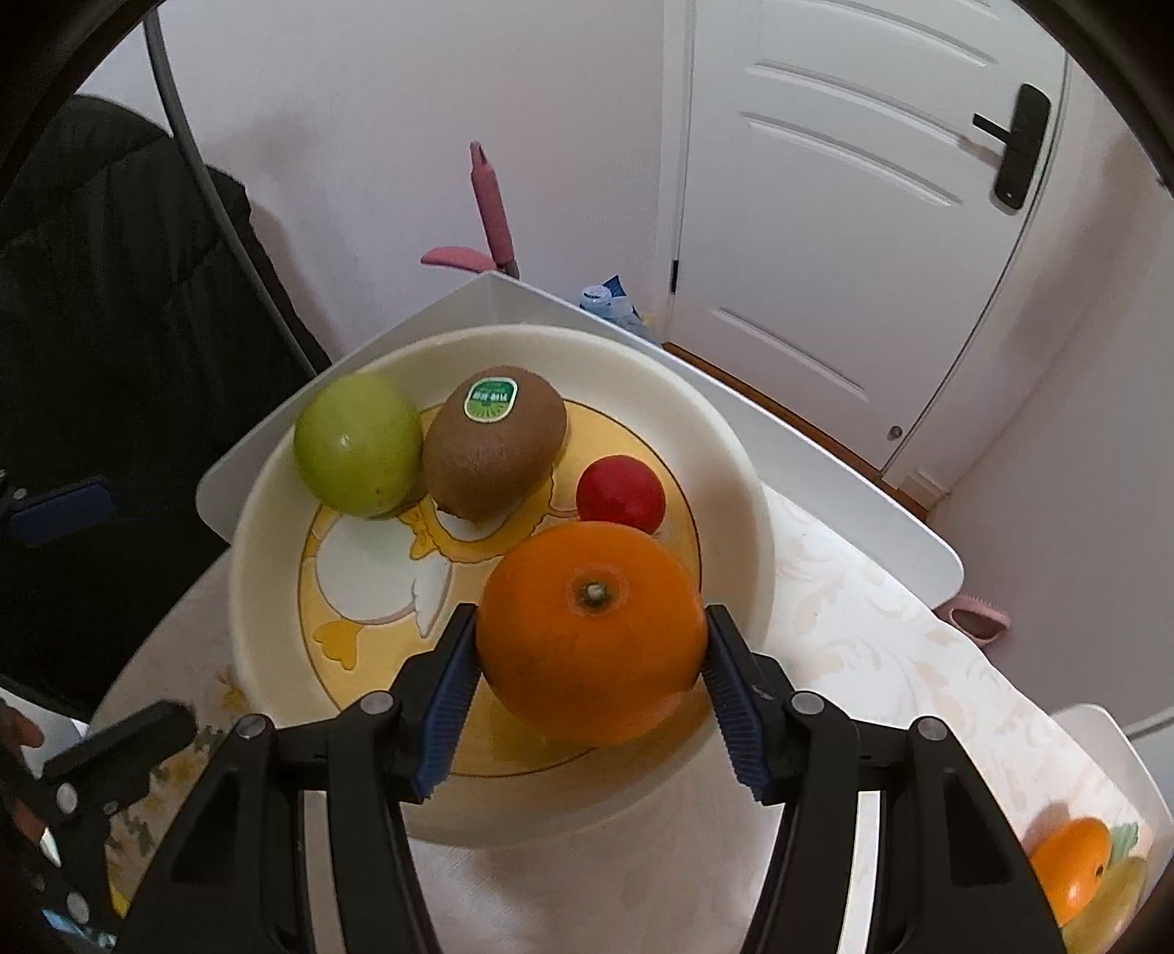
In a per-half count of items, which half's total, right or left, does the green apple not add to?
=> right
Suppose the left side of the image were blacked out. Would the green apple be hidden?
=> yes
